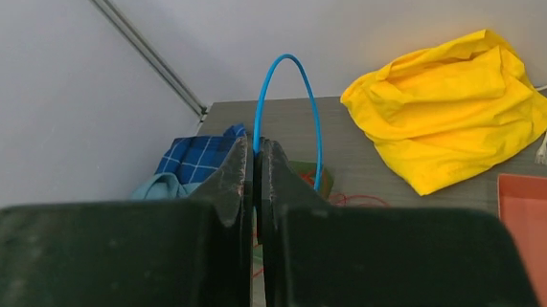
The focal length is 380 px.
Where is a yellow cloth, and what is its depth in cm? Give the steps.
Location: (454, 107)
Edge pixels: (421, 51), (483, 170)
Apparent size = √((483 − 421)² + (170 − 51)²) = 134 px
Real size ≈ 21.8 cm
Depth = focal length × real size ÷ apparent size = 380 × 21.8 ÷ 134 = 61.8 cm
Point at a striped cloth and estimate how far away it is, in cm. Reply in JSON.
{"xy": [193, 158], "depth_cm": 88.0}
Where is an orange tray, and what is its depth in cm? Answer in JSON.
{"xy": [535, 204], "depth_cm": 55.2}
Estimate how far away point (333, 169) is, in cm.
75.5
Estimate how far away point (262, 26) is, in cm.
77.7
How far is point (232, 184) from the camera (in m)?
0.093
